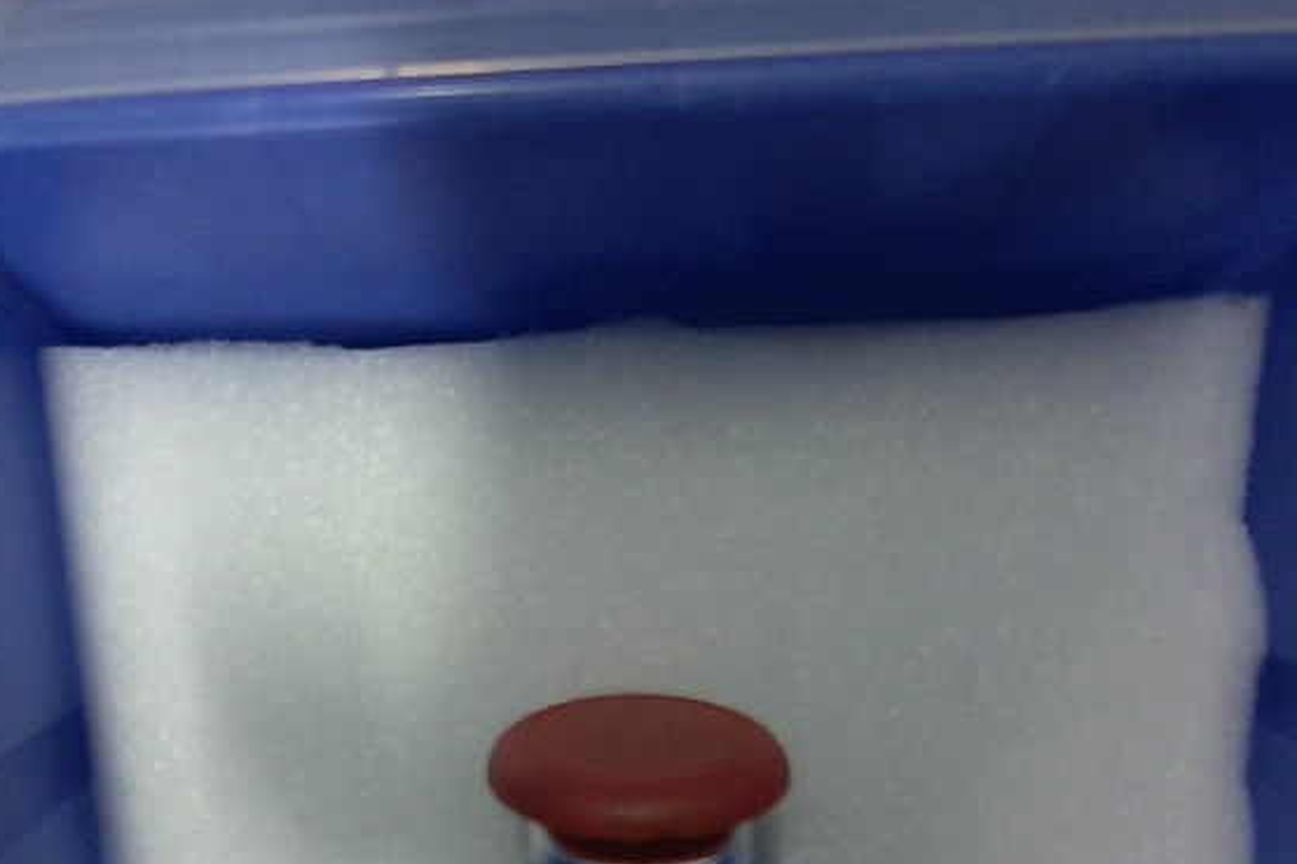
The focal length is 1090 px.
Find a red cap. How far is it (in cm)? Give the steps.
Pixel: (633, 776)
Endpoints: (490, 778), (787, 778)
Size in pixels = 787 - 490 = 297 px
True size ≈ 3.7 cm
Depth = focal length · true size / size in pixels = 1090 · 3.7 / 297 = 13.6 cm
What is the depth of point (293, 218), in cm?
13.0
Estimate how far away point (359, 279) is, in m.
0.143
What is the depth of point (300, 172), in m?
0.122
